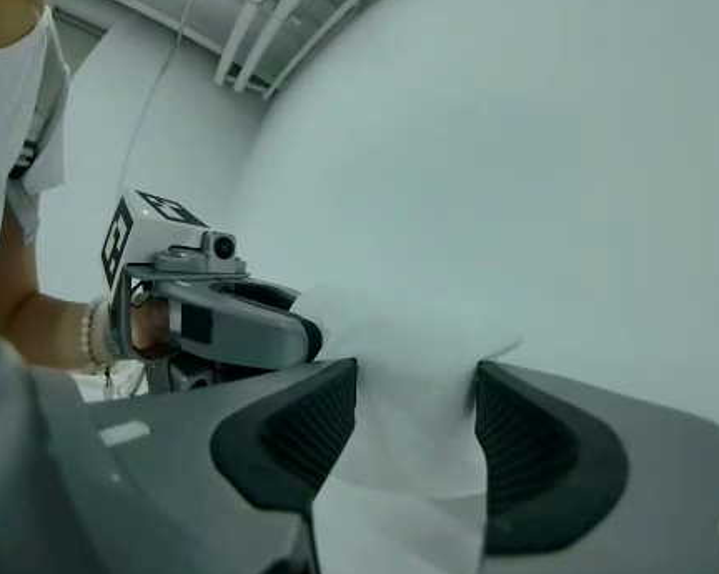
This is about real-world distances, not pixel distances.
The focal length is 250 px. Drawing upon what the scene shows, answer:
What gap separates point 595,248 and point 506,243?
0.074 metres

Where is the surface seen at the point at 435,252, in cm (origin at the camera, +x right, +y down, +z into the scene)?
(7.8, -3.6, 25.3)

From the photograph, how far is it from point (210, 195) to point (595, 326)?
7.178ft

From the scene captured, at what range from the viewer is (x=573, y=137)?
0.473 ft

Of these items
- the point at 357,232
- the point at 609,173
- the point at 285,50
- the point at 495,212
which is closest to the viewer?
the point at 609,173

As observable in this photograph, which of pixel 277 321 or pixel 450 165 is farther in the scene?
pixel 450 165

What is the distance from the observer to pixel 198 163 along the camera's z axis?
5.540 ft

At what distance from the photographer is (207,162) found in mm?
1719

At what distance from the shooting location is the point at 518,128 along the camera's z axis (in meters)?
0.187

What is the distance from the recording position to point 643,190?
102 millimetres

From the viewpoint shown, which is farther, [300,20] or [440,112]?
[300,20]

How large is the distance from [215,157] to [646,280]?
2329 millimetres

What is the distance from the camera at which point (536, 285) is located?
0.552ft

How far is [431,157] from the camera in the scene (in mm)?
272

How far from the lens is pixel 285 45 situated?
1329 millimetres

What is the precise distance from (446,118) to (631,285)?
0.280m

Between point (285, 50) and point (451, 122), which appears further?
point (285, 50)

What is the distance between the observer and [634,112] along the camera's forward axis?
97 mm

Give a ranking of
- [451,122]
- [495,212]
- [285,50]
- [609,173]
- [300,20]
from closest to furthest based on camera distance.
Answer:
[609,173] < [495,212] < [451,122] < [300,20] < [285,50]

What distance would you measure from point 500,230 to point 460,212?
51 mm

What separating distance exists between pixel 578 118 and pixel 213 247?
34.1 cm

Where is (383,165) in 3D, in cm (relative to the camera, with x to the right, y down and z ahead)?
(3.1, -18.1, 34.8)

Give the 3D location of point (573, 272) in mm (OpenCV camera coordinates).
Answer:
(158, -6, 146)
